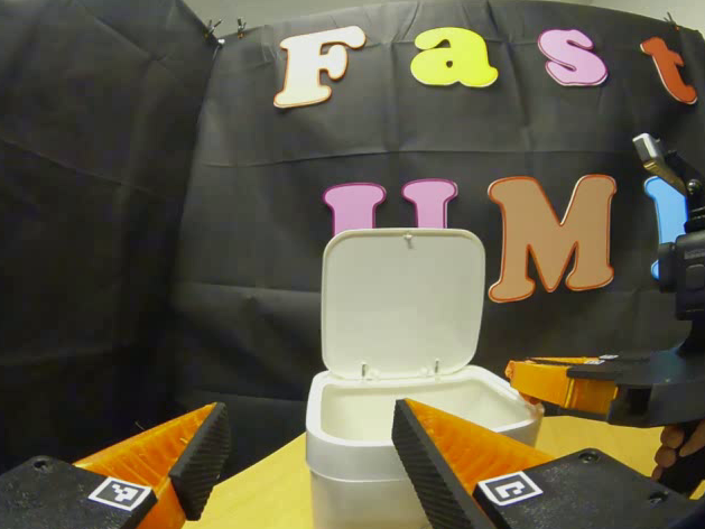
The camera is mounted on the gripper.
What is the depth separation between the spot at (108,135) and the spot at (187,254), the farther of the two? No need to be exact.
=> 34 cm
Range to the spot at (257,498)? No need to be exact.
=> 42 cm
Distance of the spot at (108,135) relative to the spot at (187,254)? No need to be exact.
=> 43 cm
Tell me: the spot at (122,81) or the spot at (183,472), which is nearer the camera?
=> the spot at (183,472)
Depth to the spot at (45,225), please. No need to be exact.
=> 40 cm
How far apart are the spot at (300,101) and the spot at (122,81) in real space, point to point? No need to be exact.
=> 47 cm
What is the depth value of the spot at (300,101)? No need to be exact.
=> 85 cm
